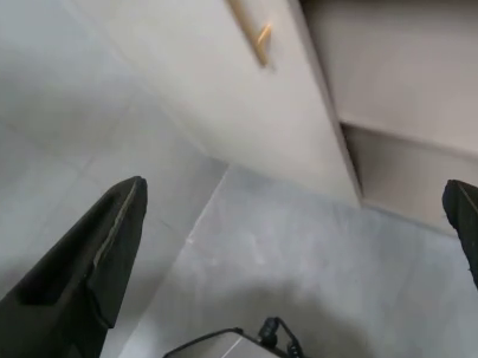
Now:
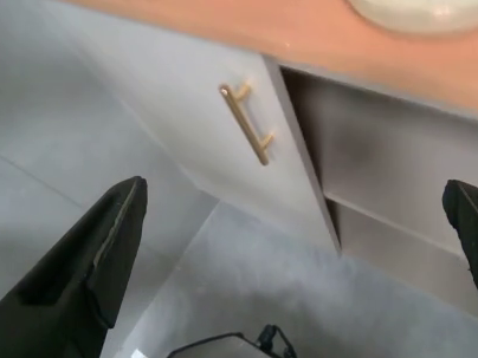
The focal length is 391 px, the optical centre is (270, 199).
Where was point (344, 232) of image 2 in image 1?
[365, 179]
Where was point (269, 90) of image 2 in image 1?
out of view
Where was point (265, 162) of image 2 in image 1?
[268, 68]
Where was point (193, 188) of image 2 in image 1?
[198, 153]
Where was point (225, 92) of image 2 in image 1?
out of view
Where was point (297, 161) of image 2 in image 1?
[305, 61]
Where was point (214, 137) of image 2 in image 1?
[210, 59]
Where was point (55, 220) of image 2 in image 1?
[49, 183]
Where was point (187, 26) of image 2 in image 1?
out of view
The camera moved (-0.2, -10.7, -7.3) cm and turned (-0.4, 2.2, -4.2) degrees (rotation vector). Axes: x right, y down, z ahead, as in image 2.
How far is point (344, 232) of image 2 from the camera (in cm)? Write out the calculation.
In image 1: (365, 179)
Lens distortion: small
Corrected for the turn = (365, 179) rotated by (0.4, -2.2, 4.2) degrees = (351, 183)
Parallax in y = 183 - 232 = -49 px
Pixels from centre = 183 - 199 = -16 px
Depth = (focal length * move down - pixels from centre * move ahead) / parallax = (391 * (-10.7) - (-16) * (-7.3)) / (-49) = (-4183.7 - 116.8) / (-49) = -4300.5 / (-49) = 87.8 cm
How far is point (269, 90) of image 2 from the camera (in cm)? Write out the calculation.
In image 1: out of view, so can't triangulate
Depth by eye ~ 38.6 cm
